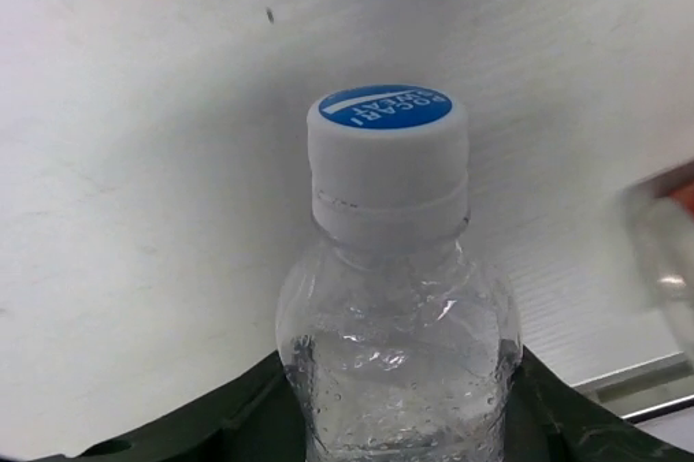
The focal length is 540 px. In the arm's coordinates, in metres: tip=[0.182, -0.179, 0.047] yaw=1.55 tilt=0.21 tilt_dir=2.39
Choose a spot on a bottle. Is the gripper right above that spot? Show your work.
Bottle: pixel (400, 327)
Spot straight below the gripper: (408, 351)
Error right in the picture: about -0.003 m
Error up in the picture: about 0.031 m
Picture right, in the arm's axes = (cos(yaw), sin(yaw)) = (cos(1.55), sin(1.55)) = (0.021, 1.000)
Picture up, in the arm's axes = (-sin(yaw), cos(yaw)) = (-1.000, 0.021)
Move = error right * picture right + error up * picture up = -0.003 * (0.021, 1.000) + 0.031 * (-1.000, 0.021) = (-0.031, -0.002) m
Goal = tip + move = (0.182, -0.179) + (-0.031, -0.002) = (0.151, -0.181) m
Length of the move = sqrt((-0.031)^2 + (-0.002)^2) = 0.031 m
Lined up (within 0.02 m)? 0.031 >= 0.02, so no
